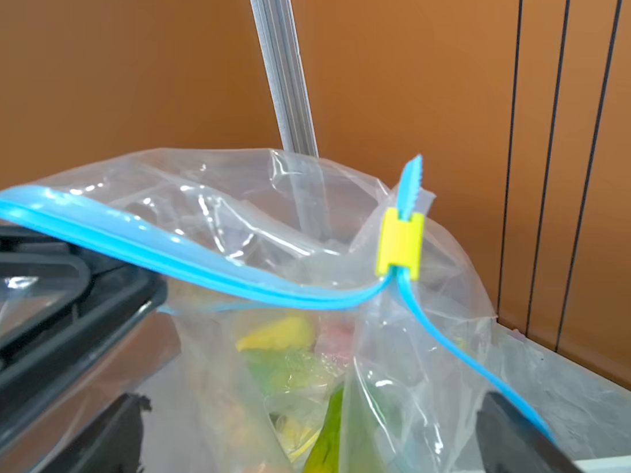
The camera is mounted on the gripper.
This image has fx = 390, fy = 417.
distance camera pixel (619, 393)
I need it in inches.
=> 17.4 in
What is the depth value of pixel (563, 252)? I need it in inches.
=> 17.6 in
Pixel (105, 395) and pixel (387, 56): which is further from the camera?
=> pixel (387, 56)
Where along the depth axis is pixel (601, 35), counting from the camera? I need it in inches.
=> 12.5 in
